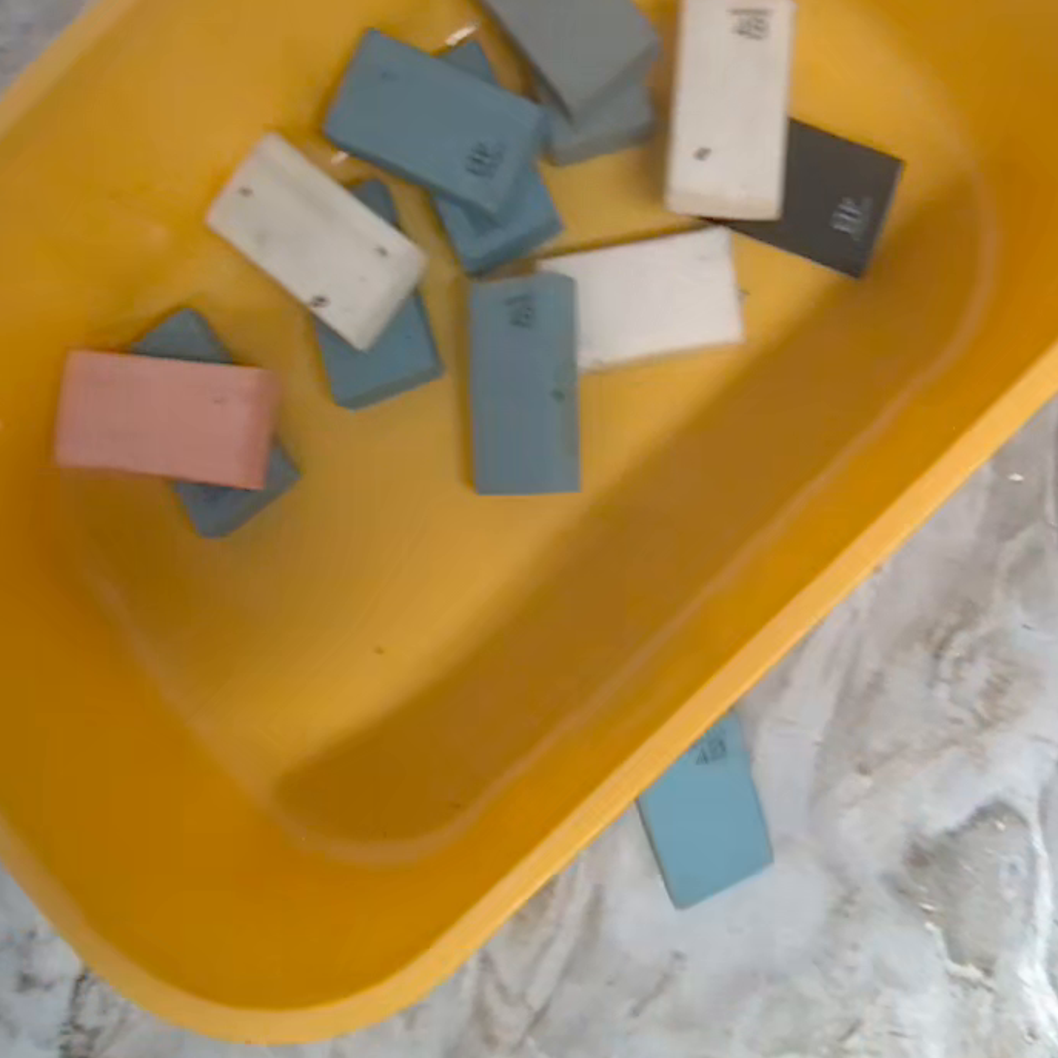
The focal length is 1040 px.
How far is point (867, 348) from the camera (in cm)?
23.8
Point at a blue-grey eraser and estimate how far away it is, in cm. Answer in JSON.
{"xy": [527, 436], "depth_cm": 22.8}
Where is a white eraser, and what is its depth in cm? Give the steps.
Position in the image: (291, 219)
Edges: (233, 174), (400, 309)
Apparent span = sqrt((400 - 233)^2 + (309 - 174)^2) = 215 px
Actual span ≈ 4.7 cm
Distance = focal length * actual span / apparent span = 1040 * 4.7 / 215 = 22.7 cm
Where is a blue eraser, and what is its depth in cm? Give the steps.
Position in the image: (701, 803)
Edges: (646, 833), (757, 793)
Apparent span = sqrt((757 - 646)^2 + (833 - 793)^2) = 118 px
Actual span ≈ 2.7 cm
Distance = focal length * actual span / apparent span = 1040 * 2.7 / 118 = 23.8 cm
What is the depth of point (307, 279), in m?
0.227
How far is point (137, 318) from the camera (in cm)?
23.8
